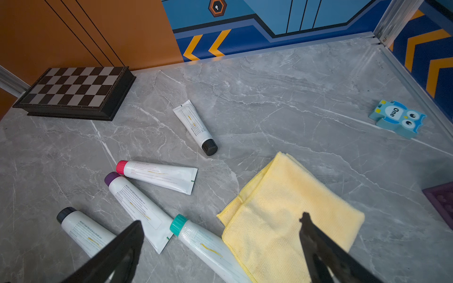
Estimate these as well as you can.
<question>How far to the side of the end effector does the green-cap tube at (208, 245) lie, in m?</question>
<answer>left: 0.021</answer>
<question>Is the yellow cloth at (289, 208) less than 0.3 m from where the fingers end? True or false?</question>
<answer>True.</answer>
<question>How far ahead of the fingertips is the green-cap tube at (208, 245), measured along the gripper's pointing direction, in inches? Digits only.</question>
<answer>3.3</answer>
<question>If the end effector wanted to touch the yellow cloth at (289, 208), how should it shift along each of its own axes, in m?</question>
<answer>right: 0.109, down: 0.122 and forward: 0.121</answer>
